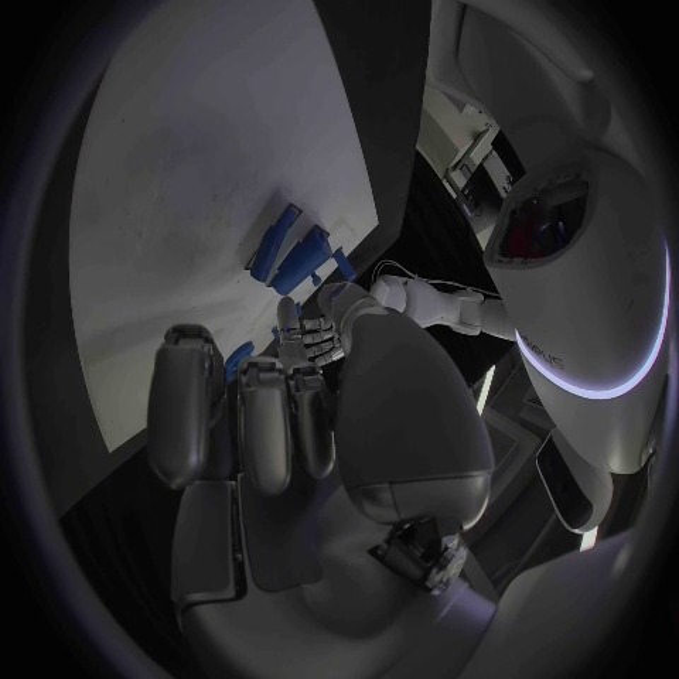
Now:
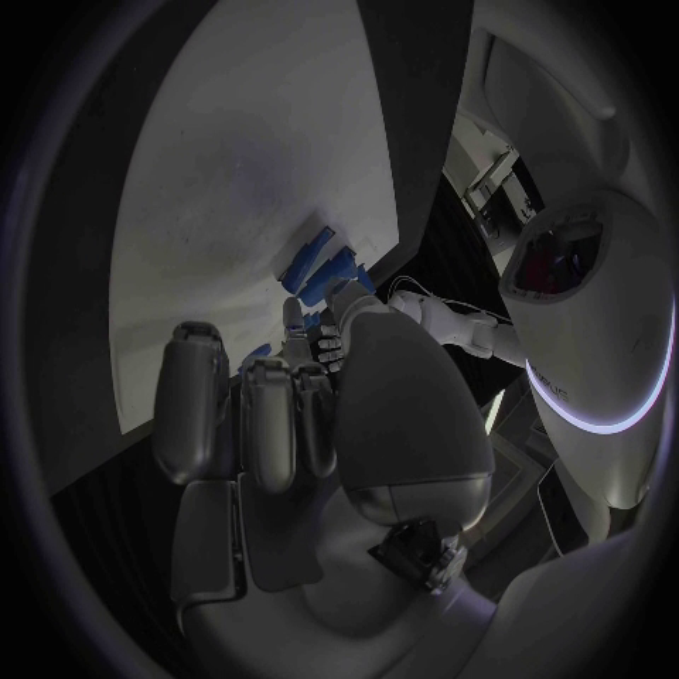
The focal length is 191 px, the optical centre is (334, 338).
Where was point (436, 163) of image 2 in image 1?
[409, 137]
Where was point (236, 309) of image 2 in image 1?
[207, 305]
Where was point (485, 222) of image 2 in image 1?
[467, 201]
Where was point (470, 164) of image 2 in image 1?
[449, 144]
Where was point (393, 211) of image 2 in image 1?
[368, 188]
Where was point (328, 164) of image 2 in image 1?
[286, 137]
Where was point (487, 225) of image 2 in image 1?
[469, 204]
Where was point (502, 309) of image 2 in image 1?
[489, 284]
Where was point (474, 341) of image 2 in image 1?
[462, 319]
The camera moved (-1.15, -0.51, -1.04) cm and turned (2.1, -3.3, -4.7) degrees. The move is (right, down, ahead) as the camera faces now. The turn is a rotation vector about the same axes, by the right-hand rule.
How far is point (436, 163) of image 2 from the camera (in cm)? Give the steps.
Same point in image 1: (409, 137)
Lens distortion: too large to triangulate
Depth: about 16.7 cm
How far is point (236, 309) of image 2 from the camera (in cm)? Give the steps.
Same point in image 1: (207, 305)
Lens distortion: too large to triangulate
Depth: about 16.7 cm
